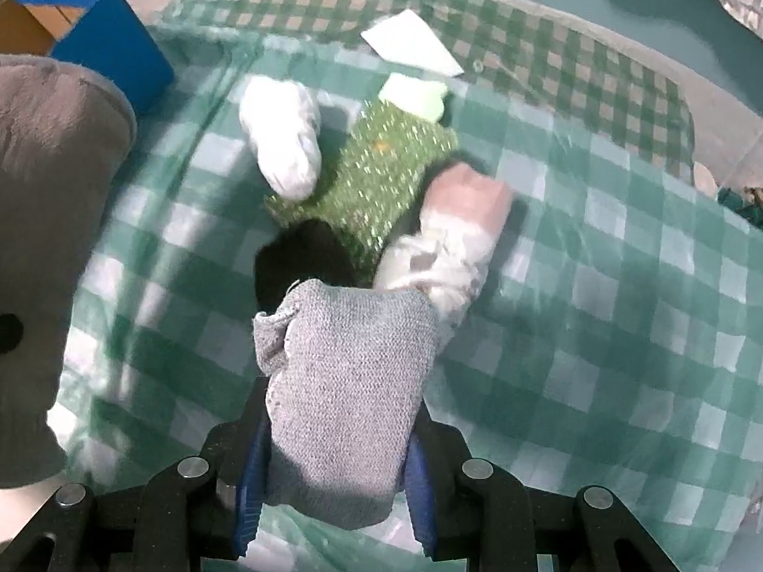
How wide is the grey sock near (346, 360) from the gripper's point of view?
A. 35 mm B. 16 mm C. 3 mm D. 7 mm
A
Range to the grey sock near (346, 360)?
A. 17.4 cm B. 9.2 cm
B
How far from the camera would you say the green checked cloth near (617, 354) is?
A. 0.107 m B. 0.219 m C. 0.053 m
B
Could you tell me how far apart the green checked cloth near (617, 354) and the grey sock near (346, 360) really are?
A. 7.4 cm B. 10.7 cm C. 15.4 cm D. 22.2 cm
D
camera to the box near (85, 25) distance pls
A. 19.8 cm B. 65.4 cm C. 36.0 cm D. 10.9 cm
A
